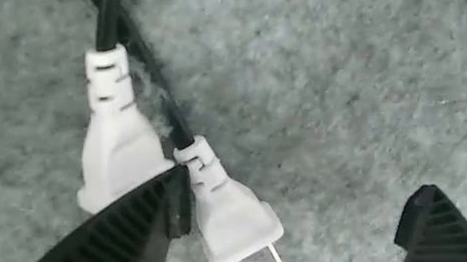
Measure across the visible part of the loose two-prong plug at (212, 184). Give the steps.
Real span ≈ 3.8 cm
Opposite edges: (191, 146), (251, 254)
Span in pixels = √((251 − 191)² + (254 − 146)²) = 124 px
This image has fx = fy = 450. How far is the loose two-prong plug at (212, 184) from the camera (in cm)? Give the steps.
Distance = focal length × real span ÷ span in pixels = 450 × 3.8 ÷ 124 = 13.8 cm
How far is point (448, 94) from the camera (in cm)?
15.4
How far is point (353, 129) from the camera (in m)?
0.149
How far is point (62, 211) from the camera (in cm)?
13.4
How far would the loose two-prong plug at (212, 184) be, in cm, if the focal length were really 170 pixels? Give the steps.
Distance = focal length × real span ÷ span in pixels = 170 × 3.8 ÷ 124 = 5.2 cm
